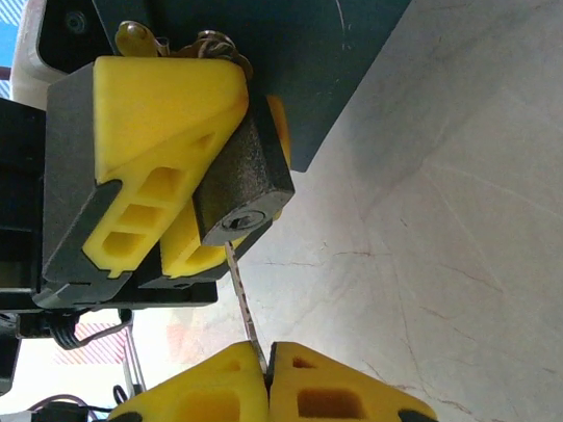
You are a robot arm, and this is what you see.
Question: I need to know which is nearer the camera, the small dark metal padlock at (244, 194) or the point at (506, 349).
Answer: small dark metal padlock at (244, 194)

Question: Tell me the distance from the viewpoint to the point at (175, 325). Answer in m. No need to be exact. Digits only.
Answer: 0.46

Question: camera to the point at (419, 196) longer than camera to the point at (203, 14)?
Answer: yep

